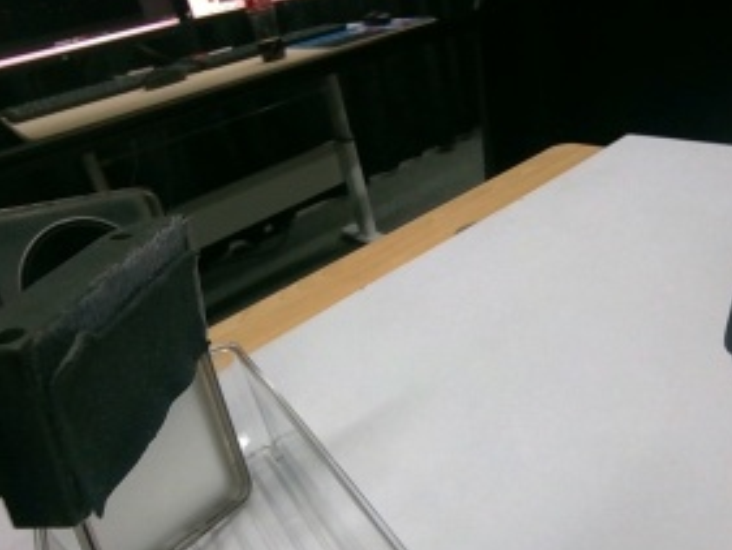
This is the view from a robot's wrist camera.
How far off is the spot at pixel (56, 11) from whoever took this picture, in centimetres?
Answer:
138.6
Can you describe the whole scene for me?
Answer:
A tabletop with a light wooden edge is mostly covered by a plain white sheet, and a dark, fabric-edged gripper part and clear plastic fill the lower left. Behind it, in a dim room, stands another desk with a keyboard and part of a lit screen. The view is tilted and a bit blurry.
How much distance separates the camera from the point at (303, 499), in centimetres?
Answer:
29.5
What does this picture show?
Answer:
It shows a white-covered table with a wooden edge, a dark gripper part and a clear plastic piece in the foreground, and a desk in the dim background.
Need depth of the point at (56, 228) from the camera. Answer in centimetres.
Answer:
24.9
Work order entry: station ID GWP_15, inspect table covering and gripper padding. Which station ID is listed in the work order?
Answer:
GWP_15
